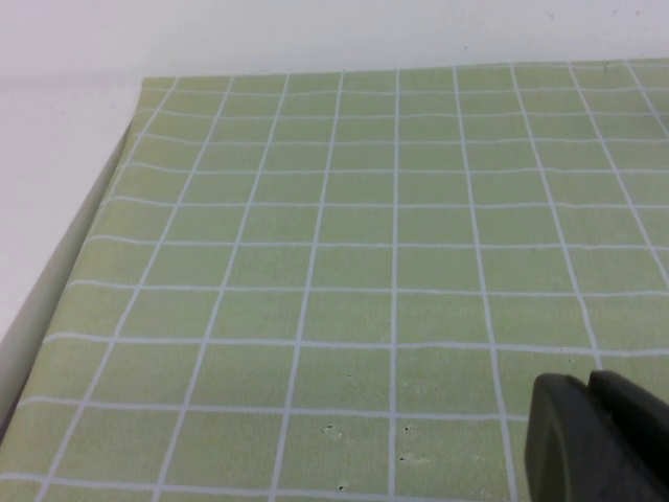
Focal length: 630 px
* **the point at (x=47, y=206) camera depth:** 49.5 cm
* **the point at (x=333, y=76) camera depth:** 63.9 cm
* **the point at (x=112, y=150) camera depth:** 55.6 cm
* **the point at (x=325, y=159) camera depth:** 52.6 cm
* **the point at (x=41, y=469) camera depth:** 32.3 cm
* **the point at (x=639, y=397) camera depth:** 10.0 cm
